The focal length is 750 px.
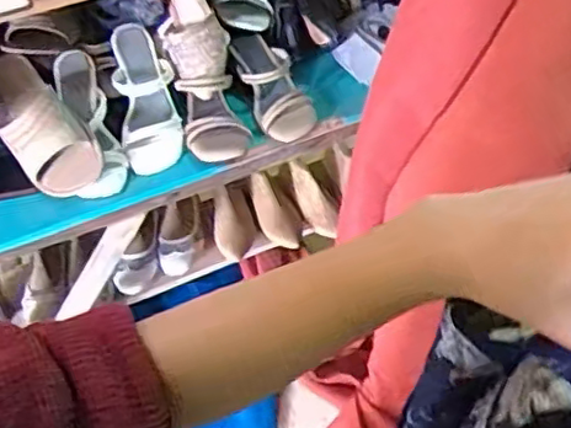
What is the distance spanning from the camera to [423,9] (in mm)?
945

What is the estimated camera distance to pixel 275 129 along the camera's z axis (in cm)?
107.0

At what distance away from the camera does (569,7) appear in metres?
0.804

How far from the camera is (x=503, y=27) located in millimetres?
856

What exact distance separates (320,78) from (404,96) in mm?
169

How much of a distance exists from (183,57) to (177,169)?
6.22 inches

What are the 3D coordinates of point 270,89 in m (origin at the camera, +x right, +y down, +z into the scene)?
(-0.022, -0.182, 1.088)

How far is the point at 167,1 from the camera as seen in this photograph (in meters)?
1.061

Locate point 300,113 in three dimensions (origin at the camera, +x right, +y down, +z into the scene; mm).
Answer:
(22, -143, 1067)

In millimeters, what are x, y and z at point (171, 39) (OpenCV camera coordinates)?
(-161, -247, 1066)

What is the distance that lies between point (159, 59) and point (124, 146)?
0.469 feet

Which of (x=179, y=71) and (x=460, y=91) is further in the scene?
(x=179, y=71)

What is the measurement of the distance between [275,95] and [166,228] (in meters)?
0.442

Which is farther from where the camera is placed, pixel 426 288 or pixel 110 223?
pixel 110 223

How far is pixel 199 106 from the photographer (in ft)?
3.424

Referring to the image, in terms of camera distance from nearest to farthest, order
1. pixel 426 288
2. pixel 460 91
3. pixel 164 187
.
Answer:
pixel 426 288 → pixel 460 91 → pixel 164 187

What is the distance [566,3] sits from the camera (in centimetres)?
80.4

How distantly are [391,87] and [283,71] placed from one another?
16.1 centimetres

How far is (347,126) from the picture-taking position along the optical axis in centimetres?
108.2

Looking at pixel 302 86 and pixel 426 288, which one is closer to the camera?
pixel 426 288

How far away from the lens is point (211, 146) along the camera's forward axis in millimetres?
1042

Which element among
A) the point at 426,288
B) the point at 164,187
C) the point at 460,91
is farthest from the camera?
the point at 164,187

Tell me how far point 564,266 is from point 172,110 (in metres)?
0.859
